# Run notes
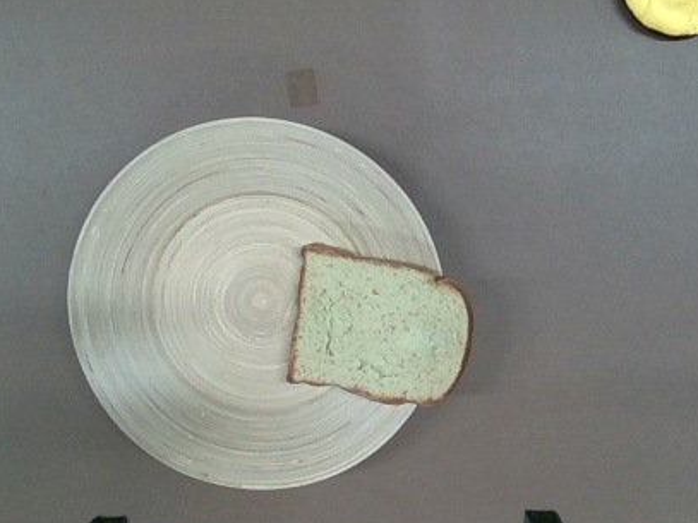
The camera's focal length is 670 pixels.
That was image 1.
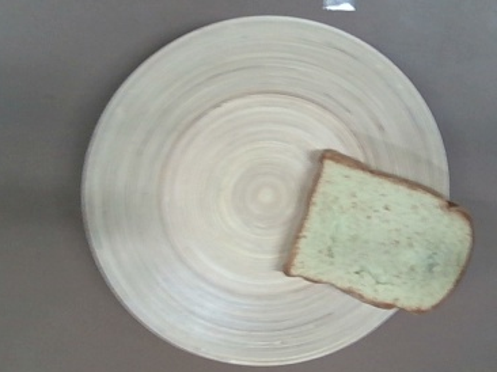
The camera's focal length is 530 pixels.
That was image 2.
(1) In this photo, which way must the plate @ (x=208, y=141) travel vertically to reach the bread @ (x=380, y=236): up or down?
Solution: Down.
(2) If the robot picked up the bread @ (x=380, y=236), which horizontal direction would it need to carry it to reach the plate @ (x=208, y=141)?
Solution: Left.
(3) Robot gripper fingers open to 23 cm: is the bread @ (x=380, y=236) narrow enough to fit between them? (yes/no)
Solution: Yes.
